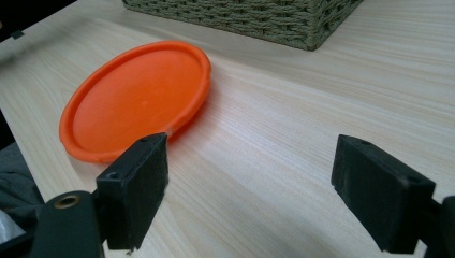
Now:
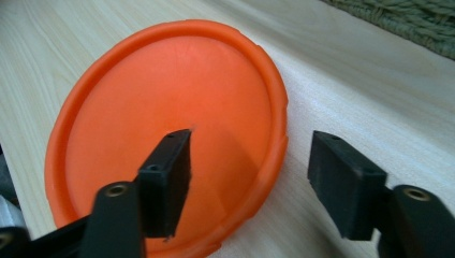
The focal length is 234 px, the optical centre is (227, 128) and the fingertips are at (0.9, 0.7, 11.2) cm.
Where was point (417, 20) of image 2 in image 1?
[277, 31]
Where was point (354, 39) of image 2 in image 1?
[253, 47]
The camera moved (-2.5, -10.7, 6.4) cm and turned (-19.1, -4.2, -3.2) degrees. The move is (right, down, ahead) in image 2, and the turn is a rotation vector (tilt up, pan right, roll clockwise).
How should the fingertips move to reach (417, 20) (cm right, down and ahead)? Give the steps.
Same point in image 1: (277, 31)
Lens distortion: small
Corrected for the turn = (277, 31) rotated by (19.1, 4.2, 3.2) degrees = (319, -79)
Shift in y = -79 - 20 = -99 px
Pixels from centre = -79 - 128 = -207 px
Depth = (focal length * move down - pixels from centre * move ahead) / shift = (234 * (-10.7) - (-207) * 6.4) / (-99) = (-2503.8 - (-1324.8)) / (-99) = -1179 / (-99) = 11.9 cm
Right of the camera = (x - centre x) * depth / focal length = (417 - 227) * 11.9 / 234 = 9.7 cm
Down from the camera = (y - centre y) * depth / focal length = (20 - 128) * 11.9 / 234 = -5.5 cm
Offset = (right, down, depth) - fingertips = (9.7, -5.5, 11.9) - (0.9, 0.7, 11.2) = (8.8, -6.2, 0.7) cm
If I closed now, would that point be between the fingertips? no
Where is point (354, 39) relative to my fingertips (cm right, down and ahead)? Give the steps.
Same point in image 1: (253, 47)
Lens distortion: small
Corrected for the turn = (253, 47) rotated by (19.1, 4.2, 3.2) degrees = (286, -55)
Shift in y = -55 - 39 = -94 px
Pixels from centre = -55 - 128 = -183 px
Depth = (focal length * move down - pixels from centre * move ahead) / shift = (234 * (-10.7) - (-183) * 6.4) / (-94) = (-2503.8 - (-1171.2)) / (-94) = -1332.6 / (-94) = 14.2 cm
Right of the camera: about 7.9 cm
Down from the camera: about -5.4 cm
Offset = (right, down, depth) - fingertips = (7.9, -5.4, 14.2) - (0.9, 0.7, 11.2) = (7.0, -6.1, 3.0) cm
If I closed now, would that point be between the fingertips? no
